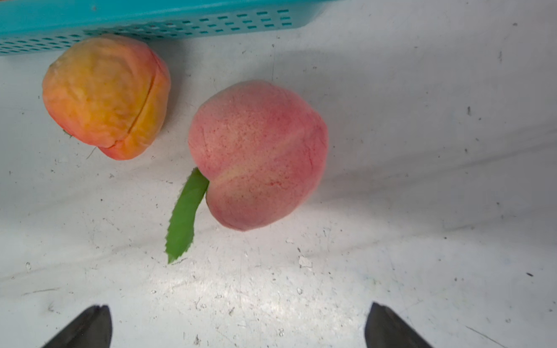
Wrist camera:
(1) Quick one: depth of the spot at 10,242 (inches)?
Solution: 8.6 inches
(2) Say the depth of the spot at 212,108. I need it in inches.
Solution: 5.0 inches
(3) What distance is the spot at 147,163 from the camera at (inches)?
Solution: 7.9 inches
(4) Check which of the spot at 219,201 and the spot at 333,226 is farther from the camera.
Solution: the spot at 333,226
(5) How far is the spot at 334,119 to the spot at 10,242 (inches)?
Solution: 11.2 inches
